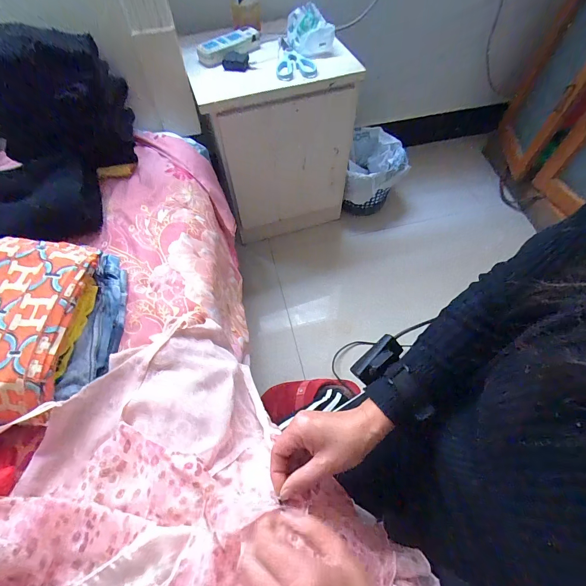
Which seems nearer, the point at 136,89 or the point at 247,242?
the point at 136,89

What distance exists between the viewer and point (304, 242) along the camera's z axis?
117.2cm

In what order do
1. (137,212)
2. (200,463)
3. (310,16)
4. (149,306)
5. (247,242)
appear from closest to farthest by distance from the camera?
(200,463) < (149,306) < (137,212) < (310,16) < (247,242)

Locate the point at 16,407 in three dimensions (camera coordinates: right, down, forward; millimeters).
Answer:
(-339, 140, 391)

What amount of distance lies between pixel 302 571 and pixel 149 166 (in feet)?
2.434

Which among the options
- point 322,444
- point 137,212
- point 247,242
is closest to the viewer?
point 322,444

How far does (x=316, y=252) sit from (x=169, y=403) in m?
0.848

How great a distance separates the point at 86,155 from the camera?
649 mm

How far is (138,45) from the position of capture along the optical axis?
675 millimetres

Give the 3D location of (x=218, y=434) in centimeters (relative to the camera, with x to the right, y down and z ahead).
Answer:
(-10.2, 19.5, 43.9)

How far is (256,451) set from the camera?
46.8 centimetres

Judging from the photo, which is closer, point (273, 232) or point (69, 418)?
point (69, 418)

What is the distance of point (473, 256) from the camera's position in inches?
47.21

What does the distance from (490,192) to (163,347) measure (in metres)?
1.273

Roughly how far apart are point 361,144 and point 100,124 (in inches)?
32.11

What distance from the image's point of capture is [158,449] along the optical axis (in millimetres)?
419

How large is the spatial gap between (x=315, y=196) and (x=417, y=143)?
2.355ft

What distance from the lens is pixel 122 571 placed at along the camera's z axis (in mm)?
345

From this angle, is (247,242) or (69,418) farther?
(247,242)

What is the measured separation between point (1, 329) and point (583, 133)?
1.462 metres

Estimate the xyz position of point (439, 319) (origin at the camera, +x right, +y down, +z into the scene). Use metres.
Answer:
(0.171, 0.031, 0.373)

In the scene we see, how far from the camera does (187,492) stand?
394 mm

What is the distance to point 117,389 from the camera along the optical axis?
17.92 inches
